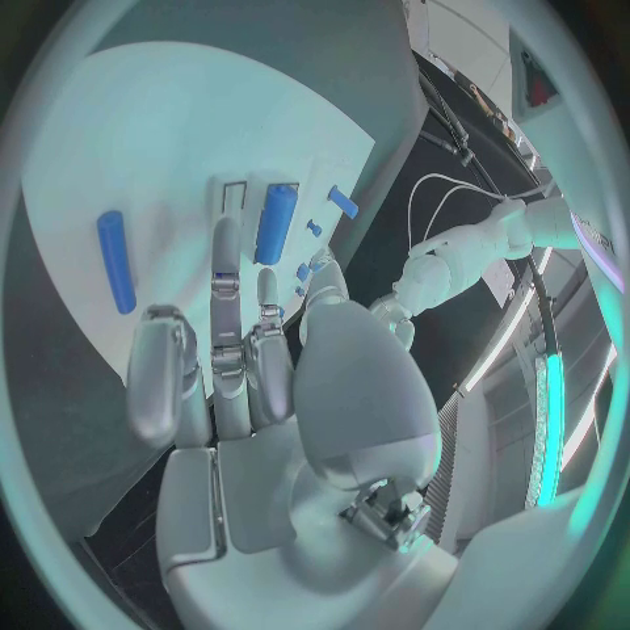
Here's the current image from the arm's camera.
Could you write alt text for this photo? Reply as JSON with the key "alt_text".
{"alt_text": "Wrist-camera view of a grey robotic hand reaching over a pale board with blue pegs, with a white robot arm to the right"}
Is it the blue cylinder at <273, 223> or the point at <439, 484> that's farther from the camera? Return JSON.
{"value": "point at <439, 484>"}
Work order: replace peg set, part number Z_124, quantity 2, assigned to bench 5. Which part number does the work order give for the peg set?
The part number for the peg set is Z_124.
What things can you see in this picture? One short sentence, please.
I can see a robotic hand, a pale board with several blue pieces, a white robot arm, cables and some bright strip lights.
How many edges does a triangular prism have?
A triangular prism has nine edges.
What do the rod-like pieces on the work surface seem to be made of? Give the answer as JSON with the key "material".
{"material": "plastic, by the look of it"}
